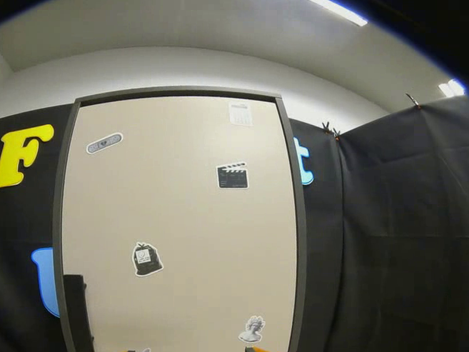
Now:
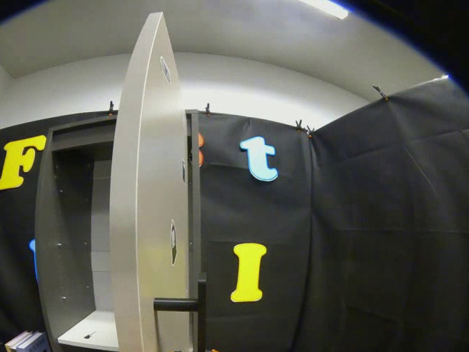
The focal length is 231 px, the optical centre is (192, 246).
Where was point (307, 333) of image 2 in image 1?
[338, 341]
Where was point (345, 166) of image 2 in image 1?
[378, 171]
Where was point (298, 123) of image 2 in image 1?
[325, 125]
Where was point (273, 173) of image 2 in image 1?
[309, 176]
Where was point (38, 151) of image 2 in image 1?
[43, 143]
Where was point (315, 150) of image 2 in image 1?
[344, 153]
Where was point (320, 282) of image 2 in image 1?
[353, 289]
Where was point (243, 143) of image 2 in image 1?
hidden
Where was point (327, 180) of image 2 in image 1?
[358, 185]
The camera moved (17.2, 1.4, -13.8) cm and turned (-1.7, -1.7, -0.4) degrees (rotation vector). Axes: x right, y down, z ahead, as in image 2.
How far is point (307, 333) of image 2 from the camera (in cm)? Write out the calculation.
Same point in image 1: (338, 341)
Lens distortion: too large to triangulate
Depth by eye ≈ 108.2 cm
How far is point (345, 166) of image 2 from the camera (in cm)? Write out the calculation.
Same point in image 1: (378, 171)
Lens distortion: too large to triangulate
Depth by eye ≈ 86.0 cm
